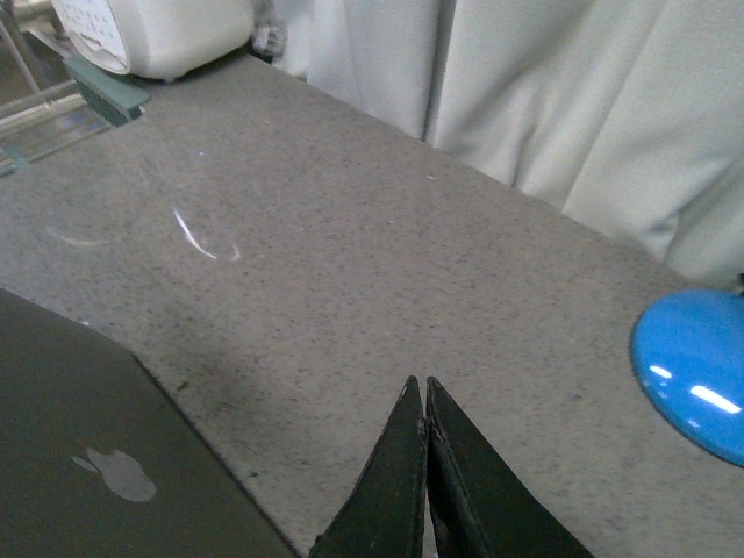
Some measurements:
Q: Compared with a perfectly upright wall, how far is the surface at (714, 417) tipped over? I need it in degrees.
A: 58
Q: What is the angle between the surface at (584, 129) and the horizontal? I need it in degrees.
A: 88
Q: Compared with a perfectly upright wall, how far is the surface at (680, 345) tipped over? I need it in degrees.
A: 63
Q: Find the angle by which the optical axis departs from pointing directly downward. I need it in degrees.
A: 40
